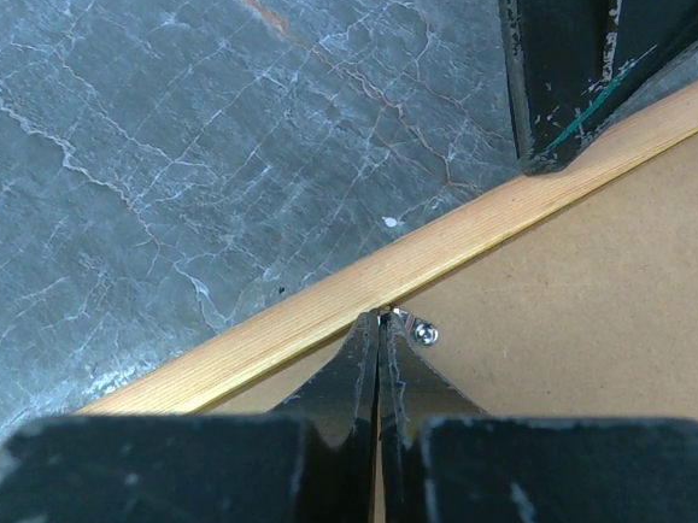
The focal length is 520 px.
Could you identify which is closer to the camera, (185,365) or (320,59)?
(185,365)

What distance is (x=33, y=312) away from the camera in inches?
6.48

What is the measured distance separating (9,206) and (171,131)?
56mm

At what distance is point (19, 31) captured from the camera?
0.188 metres

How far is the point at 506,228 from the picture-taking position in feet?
0.511

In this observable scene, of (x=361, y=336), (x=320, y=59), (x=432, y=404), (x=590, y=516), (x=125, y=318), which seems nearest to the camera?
(x=590, y=516)

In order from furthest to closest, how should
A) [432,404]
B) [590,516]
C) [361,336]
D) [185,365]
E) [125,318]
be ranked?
[125,318], [185,365], [361,336], [432,404], [590,516]

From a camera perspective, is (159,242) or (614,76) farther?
(159,242)

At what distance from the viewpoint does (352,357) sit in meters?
0.105

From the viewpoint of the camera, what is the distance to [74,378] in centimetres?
16.0

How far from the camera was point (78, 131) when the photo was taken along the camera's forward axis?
180mm

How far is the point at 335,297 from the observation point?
14.9cm

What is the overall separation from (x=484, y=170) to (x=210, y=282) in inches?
3.94

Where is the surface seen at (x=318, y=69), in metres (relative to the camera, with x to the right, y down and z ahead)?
(-0.010, -0.069, 0.188)

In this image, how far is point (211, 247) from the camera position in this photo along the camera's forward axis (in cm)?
17.1

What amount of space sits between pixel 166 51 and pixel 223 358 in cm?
11.4

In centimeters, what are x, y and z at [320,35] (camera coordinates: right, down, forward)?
(-1.0, -8.3, 19.2)

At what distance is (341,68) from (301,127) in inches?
1.09

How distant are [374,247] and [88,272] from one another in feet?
0.296

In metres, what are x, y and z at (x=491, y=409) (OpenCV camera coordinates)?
(0.042, 0.044, 0.151)

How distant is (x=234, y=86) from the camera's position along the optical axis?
186 mm

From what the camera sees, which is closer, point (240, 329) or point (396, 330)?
point (396, 330)
